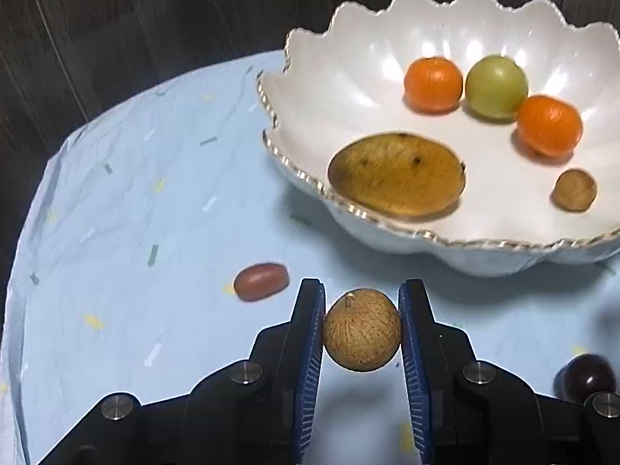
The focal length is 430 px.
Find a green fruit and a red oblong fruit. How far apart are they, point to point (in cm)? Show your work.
Green fruit: at (497, 88), depth ≈ 28.8 cm
Red oblong fruit: at (262, 281), depth ≈ 22.1 cm
Gap across the image ≈ 19.2 cm
Depth gap = 28.8 - 22.1 = 6.7 cm
Distance = √(gap across the image² + depth gap²) = √(19.2² + 6.7²) = 20.3 cm
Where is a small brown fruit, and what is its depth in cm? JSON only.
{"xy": [574, 191], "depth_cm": 22.9}
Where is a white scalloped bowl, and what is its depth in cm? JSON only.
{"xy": [339, 58], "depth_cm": 32.6}
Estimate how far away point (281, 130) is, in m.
0.238
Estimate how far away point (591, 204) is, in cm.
23.4
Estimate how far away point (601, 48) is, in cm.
29.5
